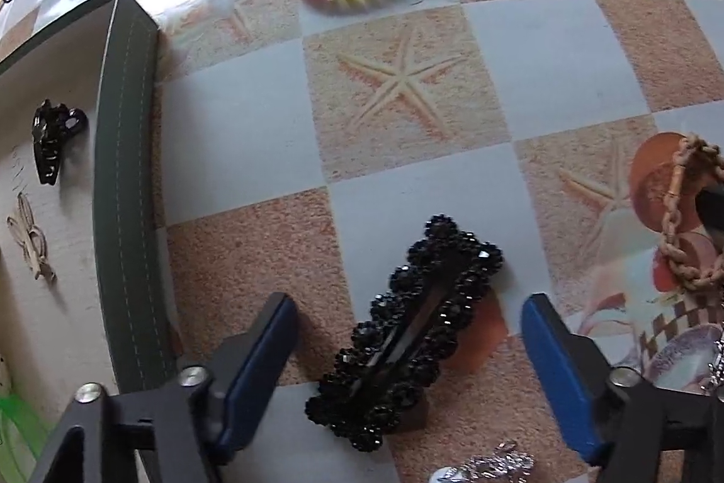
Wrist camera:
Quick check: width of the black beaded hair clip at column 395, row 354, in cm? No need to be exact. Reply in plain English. To fit around the black beaded hair clip at column 395, row 354, the fingers should spread 3 centimeters.
